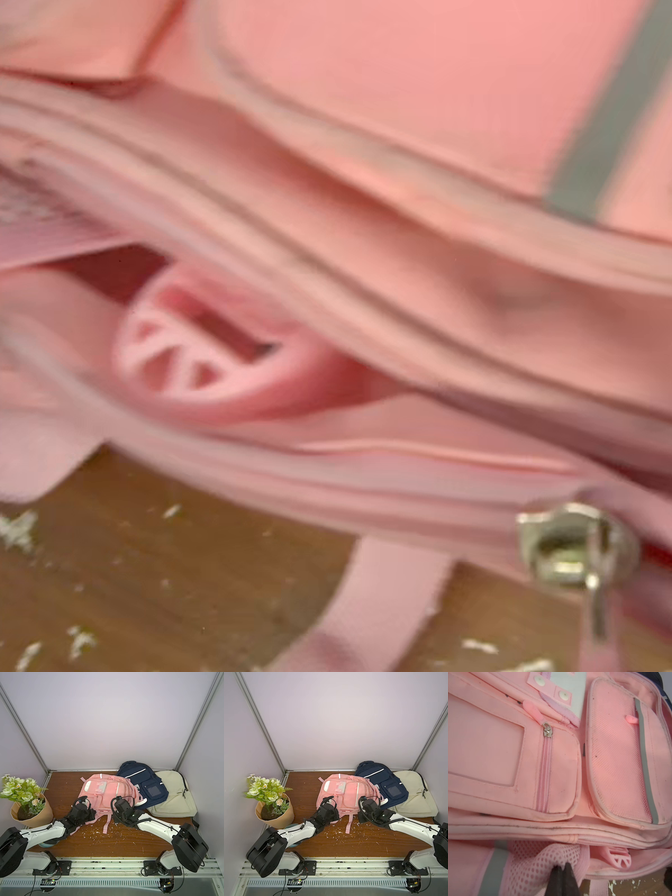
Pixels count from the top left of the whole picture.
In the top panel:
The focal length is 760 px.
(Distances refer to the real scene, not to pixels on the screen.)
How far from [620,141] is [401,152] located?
0.117ft

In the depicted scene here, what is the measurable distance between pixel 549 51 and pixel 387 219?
0.117 ft

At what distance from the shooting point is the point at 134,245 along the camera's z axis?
15.1 centimetres

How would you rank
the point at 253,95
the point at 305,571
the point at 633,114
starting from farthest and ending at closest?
the point at 305,571
the point at 253,95
the point at 633,114

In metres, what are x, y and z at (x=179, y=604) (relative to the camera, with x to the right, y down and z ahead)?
(-0.038, 0.067, 0.225)

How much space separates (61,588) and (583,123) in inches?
7.75

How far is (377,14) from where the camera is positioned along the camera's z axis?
12.2 centimetres

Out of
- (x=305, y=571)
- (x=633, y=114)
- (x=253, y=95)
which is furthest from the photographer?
(x=305, y=571)

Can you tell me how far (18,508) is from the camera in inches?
9.87

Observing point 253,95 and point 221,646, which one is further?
point 221,646

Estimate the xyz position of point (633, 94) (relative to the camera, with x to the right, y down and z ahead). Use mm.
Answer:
(42, -32, 99)

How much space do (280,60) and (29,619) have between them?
6.86 inches

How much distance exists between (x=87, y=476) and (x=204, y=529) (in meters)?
0.04

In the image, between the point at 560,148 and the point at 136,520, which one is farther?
the point at 136,520

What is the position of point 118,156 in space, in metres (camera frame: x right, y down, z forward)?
(-0.036, -0.031, 0.149)

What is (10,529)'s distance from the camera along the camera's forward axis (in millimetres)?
250

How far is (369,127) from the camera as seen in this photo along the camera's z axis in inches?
4.86

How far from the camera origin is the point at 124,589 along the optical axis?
23.2cm

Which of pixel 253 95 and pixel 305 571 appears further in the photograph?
pixel 305 571

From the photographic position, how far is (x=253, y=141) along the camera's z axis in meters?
0.14

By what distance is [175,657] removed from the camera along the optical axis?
0.22 m

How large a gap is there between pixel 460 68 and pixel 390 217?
2.5cm

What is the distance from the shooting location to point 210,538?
226 millimetres
